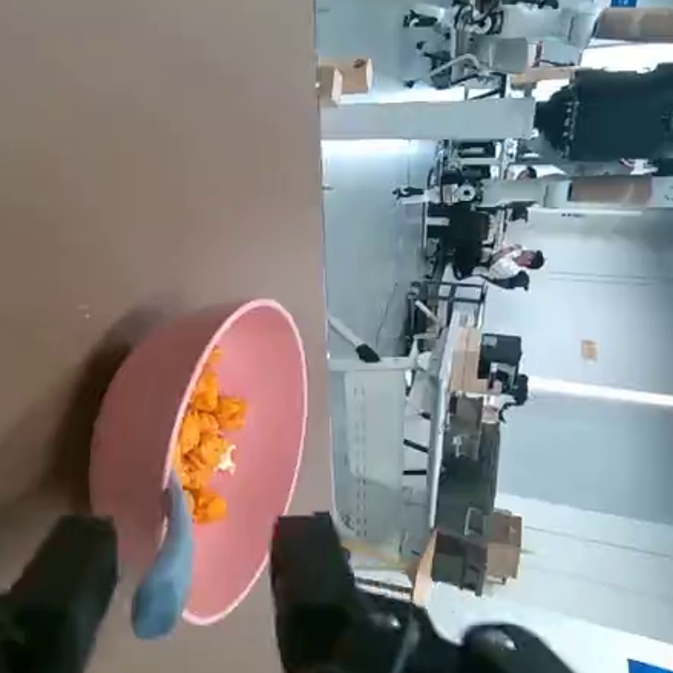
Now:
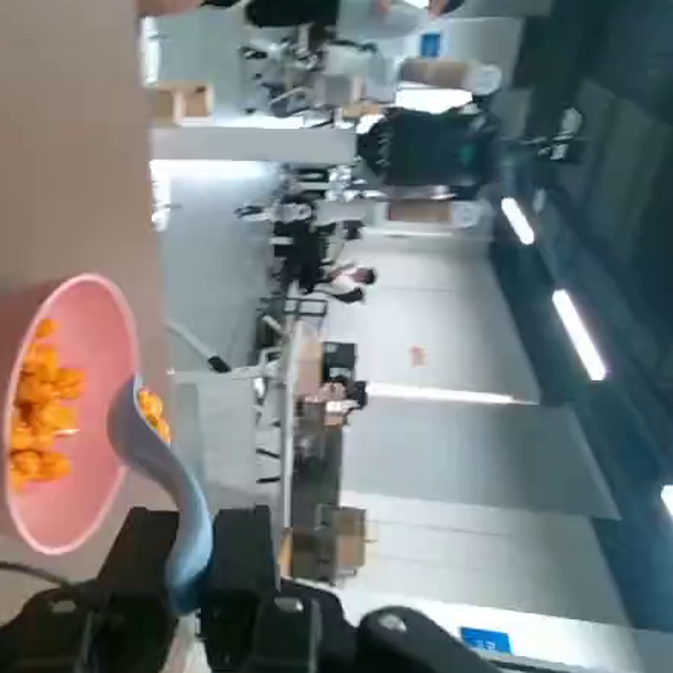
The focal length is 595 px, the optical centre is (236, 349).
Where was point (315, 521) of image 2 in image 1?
[464, 525]
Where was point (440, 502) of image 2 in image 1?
[609, 514]
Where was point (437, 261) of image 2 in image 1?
[618, 243]
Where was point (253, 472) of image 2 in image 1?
[399, 466]
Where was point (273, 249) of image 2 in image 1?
[426, 230]
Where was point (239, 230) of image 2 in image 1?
[392, 211]
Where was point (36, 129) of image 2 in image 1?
[202, 125]
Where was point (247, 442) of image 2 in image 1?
[395, 435]
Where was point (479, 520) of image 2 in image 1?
[656, 539]
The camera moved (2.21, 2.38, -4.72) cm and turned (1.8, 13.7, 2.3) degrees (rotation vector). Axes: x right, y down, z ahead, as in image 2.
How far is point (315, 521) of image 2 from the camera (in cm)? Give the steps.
In image 1: (464, 525)
Lens distortion: small
Corrected for the turn = (464, 525) rotated by (-1.8, -13.7, -2.3) degrees = (320, 528)
Shift in y = 528 - 521 = 7 px, too small to triangulate
Depth: about 277.3 cm
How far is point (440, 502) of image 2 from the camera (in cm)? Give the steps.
In image 1: (609, 514)
Lens distortion: small
Corrected for the turn = (609, 514) rotated by (-1.8, -13.7, -2.3) degrees = (442, 504)
Shift in x = 442 - 440 = 2 px, too small to triangulate
Depth: about 568.1 cm
